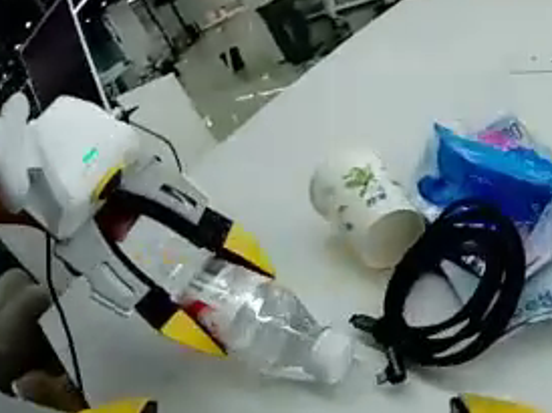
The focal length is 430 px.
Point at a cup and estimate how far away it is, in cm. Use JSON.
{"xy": [367, 206], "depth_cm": 29.1}
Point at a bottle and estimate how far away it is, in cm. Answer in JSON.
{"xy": [254, 319], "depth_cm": 25.0}
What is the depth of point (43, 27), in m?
0.653
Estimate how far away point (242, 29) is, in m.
4.558
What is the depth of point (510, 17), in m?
0.623
